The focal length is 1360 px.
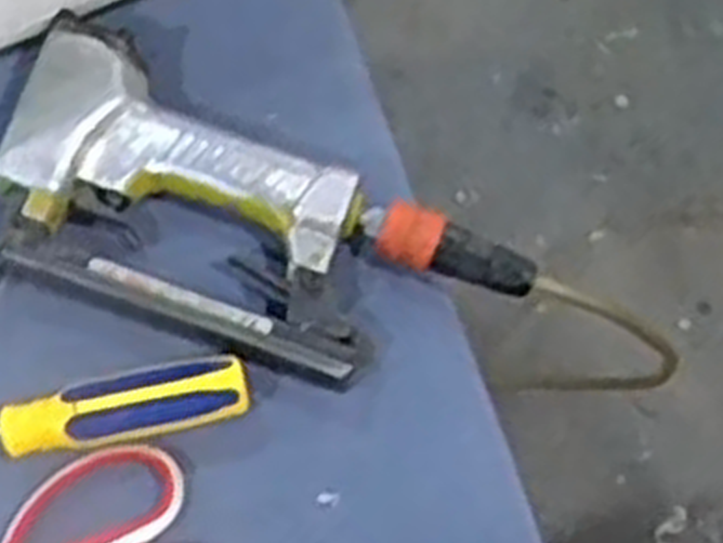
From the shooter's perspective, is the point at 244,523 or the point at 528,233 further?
the point at 528,233

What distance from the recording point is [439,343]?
2.155 feet

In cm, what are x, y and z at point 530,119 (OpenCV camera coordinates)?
(17.8, -16.1, 148.3)

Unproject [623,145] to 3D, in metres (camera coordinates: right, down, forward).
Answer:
(0.277, -0.133, 1.494)

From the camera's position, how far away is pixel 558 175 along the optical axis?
1.476 m

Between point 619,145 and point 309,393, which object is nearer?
point 309,393

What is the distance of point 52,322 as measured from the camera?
62.6 centimetres

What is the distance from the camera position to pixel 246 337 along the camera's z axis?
0.621m

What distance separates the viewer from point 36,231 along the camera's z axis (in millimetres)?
625

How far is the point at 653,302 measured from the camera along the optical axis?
57.62 inches

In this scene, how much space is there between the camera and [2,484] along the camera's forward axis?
600 millimetres

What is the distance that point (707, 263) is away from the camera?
4.817 ft

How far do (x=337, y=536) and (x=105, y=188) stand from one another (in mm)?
194

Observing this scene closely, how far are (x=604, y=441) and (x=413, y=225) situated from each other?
785 mm

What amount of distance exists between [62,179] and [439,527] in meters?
0.237

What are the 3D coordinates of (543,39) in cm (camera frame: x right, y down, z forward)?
(19.4, -24.9, 150.4)

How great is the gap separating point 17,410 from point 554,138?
3.187 ft

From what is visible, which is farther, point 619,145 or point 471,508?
point 619,145

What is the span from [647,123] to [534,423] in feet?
1.185

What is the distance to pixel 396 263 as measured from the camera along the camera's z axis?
652 millimetres

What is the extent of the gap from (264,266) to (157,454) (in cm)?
10.4
